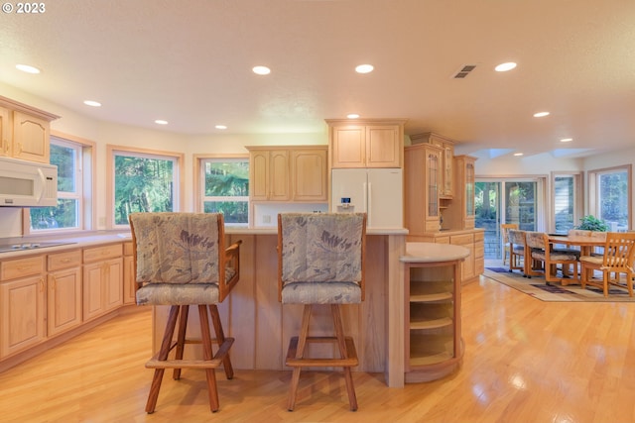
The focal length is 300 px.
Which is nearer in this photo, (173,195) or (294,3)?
(294,3)

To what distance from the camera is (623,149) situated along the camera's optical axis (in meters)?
5.95

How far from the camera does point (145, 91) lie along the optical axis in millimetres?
3035

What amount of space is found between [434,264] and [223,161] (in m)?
3.87

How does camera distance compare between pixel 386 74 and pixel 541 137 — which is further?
pixel 541 137

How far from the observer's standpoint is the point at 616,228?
6.21 meters

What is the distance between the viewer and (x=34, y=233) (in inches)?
123

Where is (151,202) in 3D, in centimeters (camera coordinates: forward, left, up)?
(454, 250, 13)

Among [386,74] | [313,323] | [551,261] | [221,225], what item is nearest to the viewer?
[221,225]

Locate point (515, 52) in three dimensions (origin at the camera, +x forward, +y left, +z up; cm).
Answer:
(228, -149, 120)

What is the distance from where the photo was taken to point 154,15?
6.04 feet

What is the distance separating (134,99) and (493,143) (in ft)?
18.0

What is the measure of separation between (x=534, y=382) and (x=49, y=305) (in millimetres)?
3802

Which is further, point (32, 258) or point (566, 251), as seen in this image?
point (566, 251)

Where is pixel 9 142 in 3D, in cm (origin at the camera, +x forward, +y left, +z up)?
(258, 264, 59)

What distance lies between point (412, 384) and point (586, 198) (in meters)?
7.26

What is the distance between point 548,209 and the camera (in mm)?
6871

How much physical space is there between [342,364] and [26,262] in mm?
2526

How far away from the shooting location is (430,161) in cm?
442

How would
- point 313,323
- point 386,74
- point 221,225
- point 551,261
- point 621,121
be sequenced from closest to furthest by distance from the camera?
point 221,225
point 313,323
point 386,74
point 621,121
point 551,261

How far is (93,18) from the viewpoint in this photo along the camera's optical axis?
1.87m

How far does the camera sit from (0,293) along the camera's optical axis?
2.17 meters

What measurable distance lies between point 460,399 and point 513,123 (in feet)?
12.2
